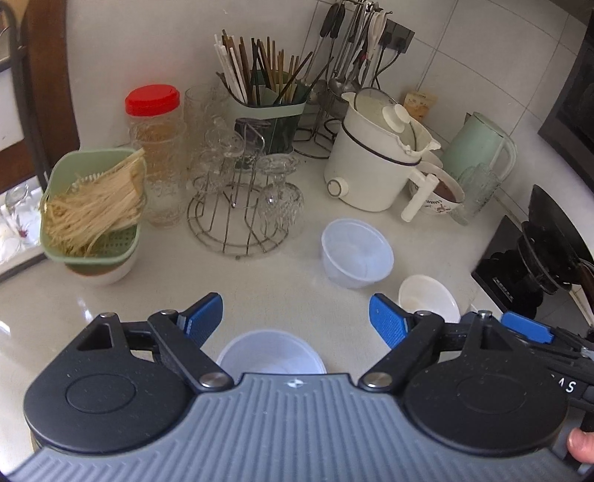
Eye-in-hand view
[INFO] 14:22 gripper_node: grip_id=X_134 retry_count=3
I need to know if the small white ceramic bowl at [427, 299] is closer than 100 cm to the camera. True or false? -> True
In terms of depth, which comes first from the camera: the white electric pot at [375, 159] or the spot at pixel [495, 205]? -> The white electric pot at [375, 159]
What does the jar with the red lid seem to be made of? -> It seems to be made of clear plastic or glass.
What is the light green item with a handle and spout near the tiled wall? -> a pitcher or kettle
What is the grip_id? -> X_134
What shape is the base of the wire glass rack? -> round
